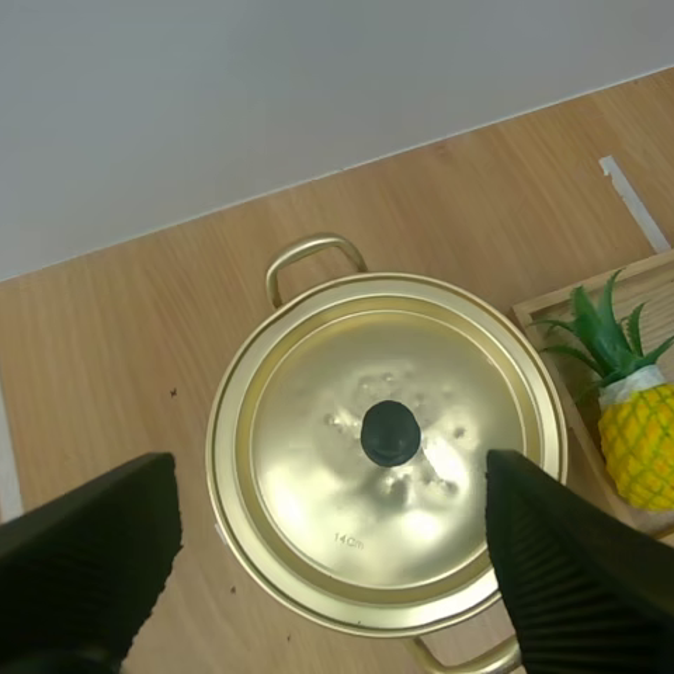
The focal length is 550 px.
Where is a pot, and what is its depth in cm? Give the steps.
Position in the image: (365, 403)
Endpoints: (327, 626), (464, 292)
Apparent span = √((464 - 327)² + (626 - 292)²) = 361 px
Actual span ≈ 17.0 cm
Depth = focal length · actual span / apparent span = 550 · 17.0 / 361 = 25.9 cm
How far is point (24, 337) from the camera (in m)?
0.349
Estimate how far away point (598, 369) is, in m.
0.311
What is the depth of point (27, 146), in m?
0.272
